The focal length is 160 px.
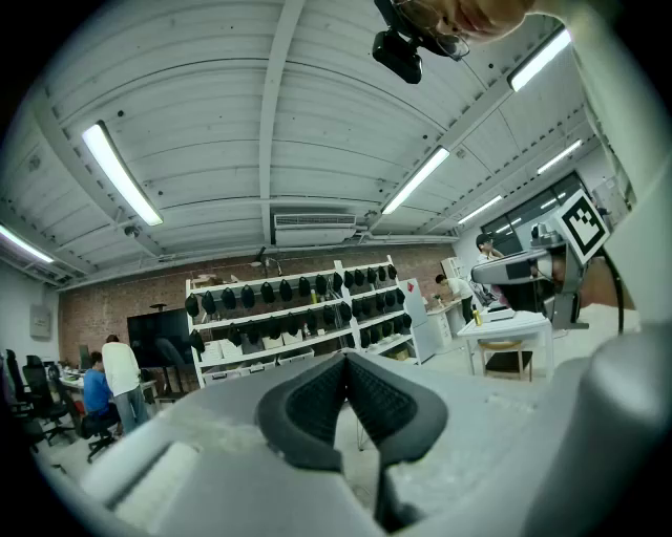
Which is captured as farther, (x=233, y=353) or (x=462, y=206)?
(x=462, y=206)

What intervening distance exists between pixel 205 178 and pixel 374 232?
3196 millimetres

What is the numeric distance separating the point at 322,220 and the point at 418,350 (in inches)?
102.29

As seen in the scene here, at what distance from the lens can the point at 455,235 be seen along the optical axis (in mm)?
4457

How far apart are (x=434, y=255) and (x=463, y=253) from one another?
1.325 metres

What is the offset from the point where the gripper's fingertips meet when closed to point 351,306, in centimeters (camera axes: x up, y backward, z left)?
(-37.8, -202.2, -12.8)

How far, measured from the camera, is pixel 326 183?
1.886 m

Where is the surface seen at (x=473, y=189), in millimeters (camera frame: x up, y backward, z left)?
(1788, -2472, -2724)

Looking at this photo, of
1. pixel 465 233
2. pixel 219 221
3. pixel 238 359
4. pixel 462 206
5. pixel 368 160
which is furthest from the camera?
pixel 465 233

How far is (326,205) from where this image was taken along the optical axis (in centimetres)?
231.5

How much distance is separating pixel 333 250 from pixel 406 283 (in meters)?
1.513

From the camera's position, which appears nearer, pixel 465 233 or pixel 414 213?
pixel 414 213

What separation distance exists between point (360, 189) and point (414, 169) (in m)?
0.808

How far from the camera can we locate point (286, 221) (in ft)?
6.793

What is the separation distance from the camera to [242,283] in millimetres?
1730

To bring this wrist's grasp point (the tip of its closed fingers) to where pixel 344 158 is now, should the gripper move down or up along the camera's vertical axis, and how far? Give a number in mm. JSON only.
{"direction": "up", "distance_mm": 1394}

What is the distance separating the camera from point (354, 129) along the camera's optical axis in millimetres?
1237

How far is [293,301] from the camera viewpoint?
2484 mm

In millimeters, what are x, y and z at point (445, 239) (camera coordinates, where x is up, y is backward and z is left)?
(1050, -4089, -3056)

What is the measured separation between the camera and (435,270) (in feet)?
13.108

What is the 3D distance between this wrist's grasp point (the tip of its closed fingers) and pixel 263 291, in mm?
1880

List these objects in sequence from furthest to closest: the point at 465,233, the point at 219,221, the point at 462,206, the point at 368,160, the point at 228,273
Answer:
the point at 465,233, the point at 462,206, the point at 228,273, the point at 219,221, the point at 368,160

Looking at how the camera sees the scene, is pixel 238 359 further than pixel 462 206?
No

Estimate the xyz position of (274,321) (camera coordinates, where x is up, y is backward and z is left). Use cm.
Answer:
(-53.1, -169.9, 76.5)

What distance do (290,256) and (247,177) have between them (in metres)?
1.488

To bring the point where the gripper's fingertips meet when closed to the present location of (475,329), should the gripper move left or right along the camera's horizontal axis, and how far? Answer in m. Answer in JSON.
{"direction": "right", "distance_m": 1.185}

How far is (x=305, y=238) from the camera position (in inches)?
99.53
